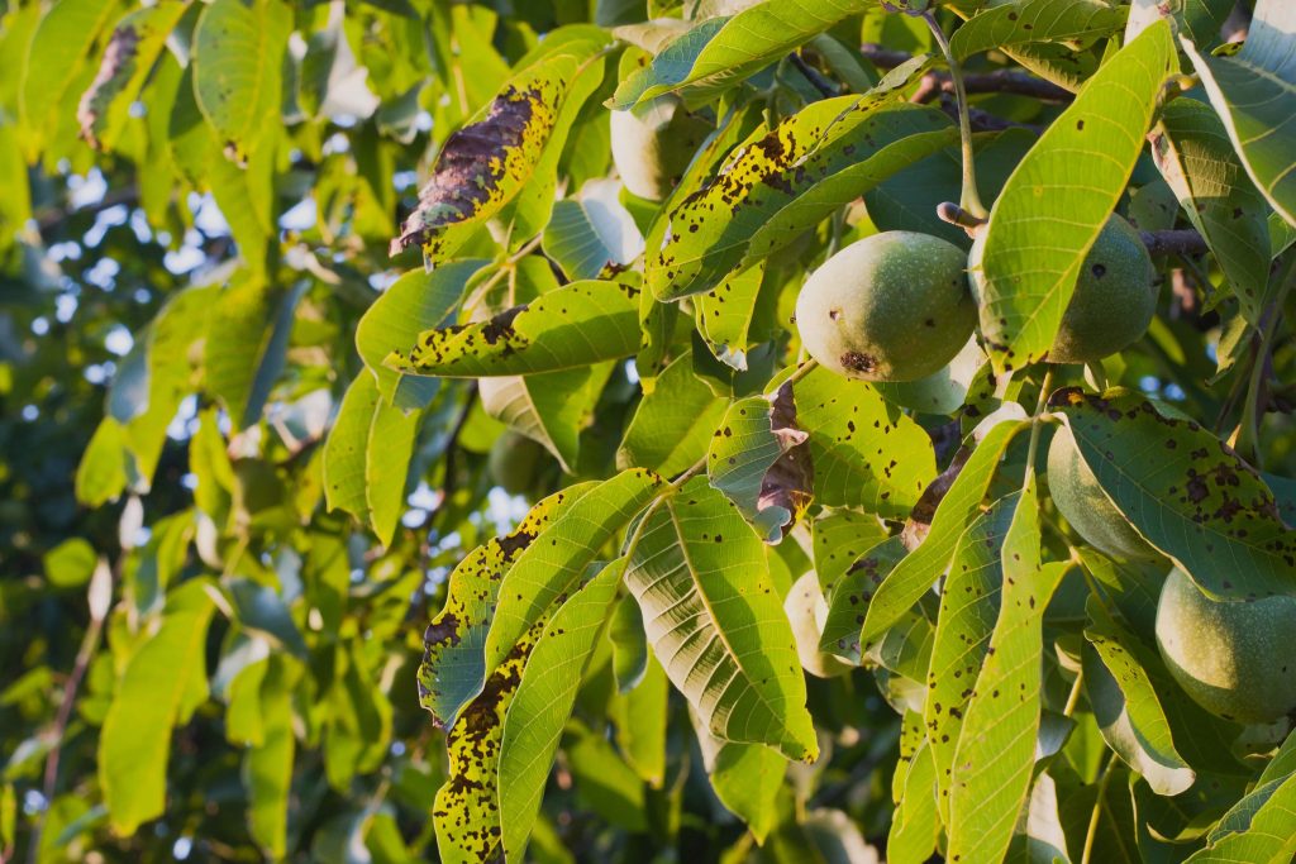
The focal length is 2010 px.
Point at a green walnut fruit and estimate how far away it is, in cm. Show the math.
Position in the image: (887, 308)
Endpoints: (797, 329), (967, 286)
Span in pixels = √((967 - 797)² + (329 - 286)²) = 175 px
Real span ≈ 5.1 cm
Distance from the camera = focal length · real span / span in pixels = 2010 · 5.1 / 175 = 58.6 cm
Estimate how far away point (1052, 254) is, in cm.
51.0
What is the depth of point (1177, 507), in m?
0.59
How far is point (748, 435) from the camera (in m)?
0.64
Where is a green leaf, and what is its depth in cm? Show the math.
Position in the image: (1066, 200)
Endpoints: (990, 358), (1153, 25)
Span in pixels = √((1153 - 990)² + (358 - 25)²) = 371 px
Real span ≈ 9.3 cm
Distance from the camera = focal length · real span / span in pixels = 2010 · 9.3 / 371 = 50.4 cm
